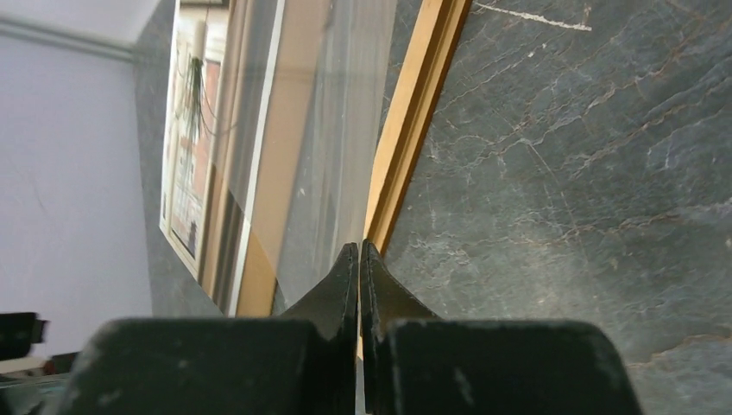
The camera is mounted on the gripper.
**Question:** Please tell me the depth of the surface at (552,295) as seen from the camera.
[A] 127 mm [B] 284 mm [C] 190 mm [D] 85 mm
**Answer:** C

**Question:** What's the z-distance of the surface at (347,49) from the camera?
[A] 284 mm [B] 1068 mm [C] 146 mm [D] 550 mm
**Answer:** A

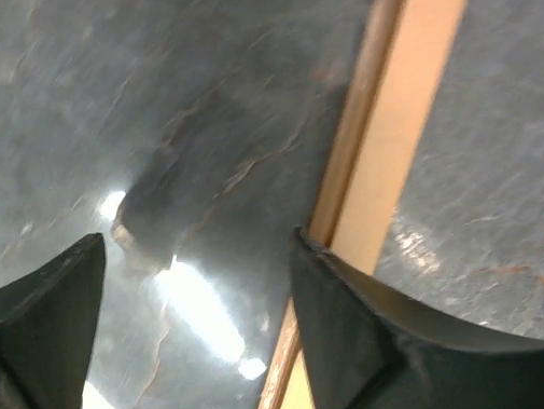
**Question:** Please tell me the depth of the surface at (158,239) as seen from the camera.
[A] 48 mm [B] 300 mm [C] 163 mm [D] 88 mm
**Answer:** C

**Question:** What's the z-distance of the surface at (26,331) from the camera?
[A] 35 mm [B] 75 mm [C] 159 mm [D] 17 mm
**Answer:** B

